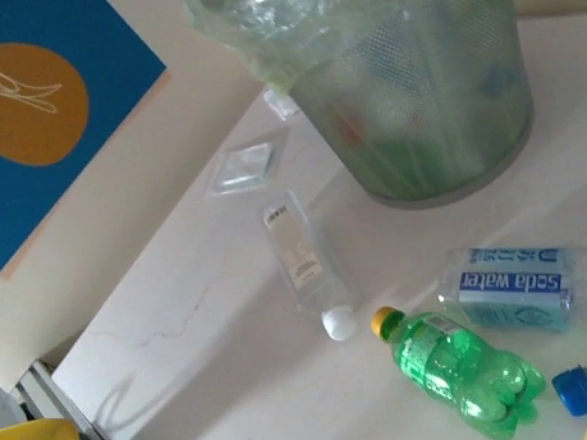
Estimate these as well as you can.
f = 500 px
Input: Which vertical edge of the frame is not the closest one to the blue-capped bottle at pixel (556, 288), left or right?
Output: left
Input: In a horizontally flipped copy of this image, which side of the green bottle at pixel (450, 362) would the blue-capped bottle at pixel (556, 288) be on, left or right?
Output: left
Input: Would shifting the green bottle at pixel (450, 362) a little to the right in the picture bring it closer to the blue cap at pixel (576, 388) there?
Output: yes
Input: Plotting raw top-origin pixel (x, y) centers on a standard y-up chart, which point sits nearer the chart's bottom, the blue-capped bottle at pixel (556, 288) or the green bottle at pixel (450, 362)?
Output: the blue-capped bottle
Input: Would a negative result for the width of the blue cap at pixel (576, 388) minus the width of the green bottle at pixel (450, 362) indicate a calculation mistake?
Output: no
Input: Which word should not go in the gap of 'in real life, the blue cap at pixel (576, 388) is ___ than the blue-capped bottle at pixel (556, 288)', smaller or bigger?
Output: bigger
